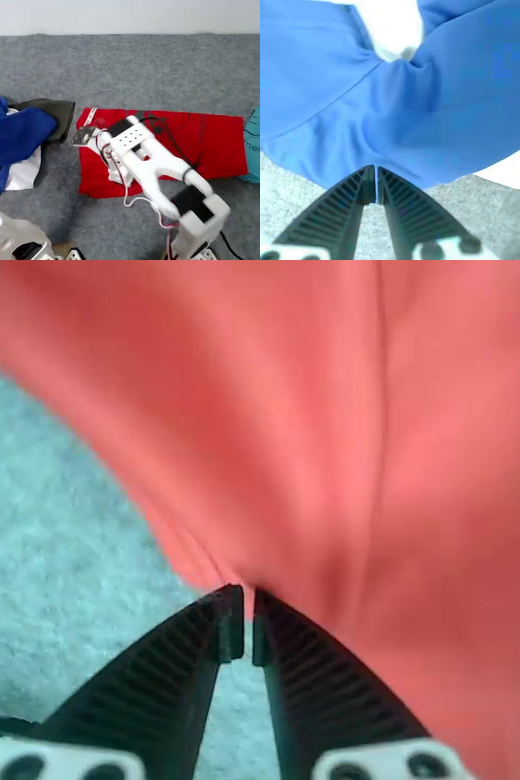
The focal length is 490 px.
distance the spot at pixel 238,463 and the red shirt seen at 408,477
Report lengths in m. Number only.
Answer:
0.045
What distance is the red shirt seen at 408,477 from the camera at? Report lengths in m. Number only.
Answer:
0.128
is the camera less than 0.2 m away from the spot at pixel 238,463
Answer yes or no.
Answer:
yes
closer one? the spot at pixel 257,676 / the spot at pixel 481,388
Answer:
spot at pixel 481,388
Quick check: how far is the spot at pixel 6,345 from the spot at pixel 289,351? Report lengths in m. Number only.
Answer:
0.068
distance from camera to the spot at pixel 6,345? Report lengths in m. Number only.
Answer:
0.121
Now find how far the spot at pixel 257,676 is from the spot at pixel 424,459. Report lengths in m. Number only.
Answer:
0.101
